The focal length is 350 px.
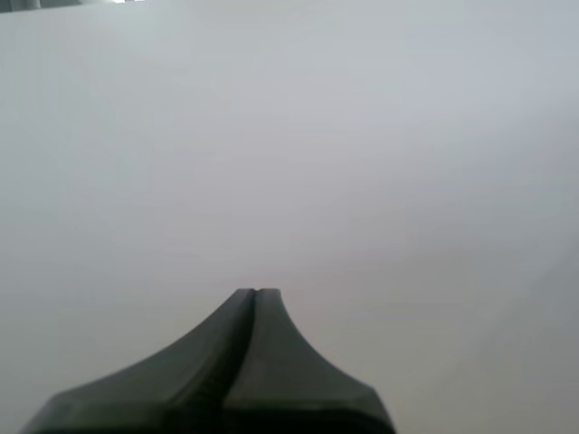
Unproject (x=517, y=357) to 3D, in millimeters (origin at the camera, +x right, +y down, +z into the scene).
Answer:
(314, 201, 493)

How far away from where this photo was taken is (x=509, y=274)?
0.48 meters

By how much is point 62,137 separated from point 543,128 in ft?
2.09

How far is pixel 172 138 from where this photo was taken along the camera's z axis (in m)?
0.46

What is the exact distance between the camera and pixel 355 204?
18.53 inches

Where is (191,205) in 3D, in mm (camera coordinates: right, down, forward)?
(-138, -14, 464)

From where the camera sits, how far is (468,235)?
0.48 meters

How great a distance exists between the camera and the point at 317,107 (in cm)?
45.9

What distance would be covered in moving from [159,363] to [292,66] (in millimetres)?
447

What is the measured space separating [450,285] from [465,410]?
18.5 cm

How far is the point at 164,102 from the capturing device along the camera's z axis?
452 millimetres

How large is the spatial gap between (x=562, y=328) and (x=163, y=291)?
0.56m

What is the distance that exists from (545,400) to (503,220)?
270 millimetres

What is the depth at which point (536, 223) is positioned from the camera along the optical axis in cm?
48.0

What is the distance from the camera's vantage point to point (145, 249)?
1.531 ft

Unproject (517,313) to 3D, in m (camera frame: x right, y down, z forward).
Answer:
(0.309, 0.136, 0.488)

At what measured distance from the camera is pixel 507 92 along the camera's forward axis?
1.529 ft

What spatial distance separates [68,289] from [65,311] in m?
0.03
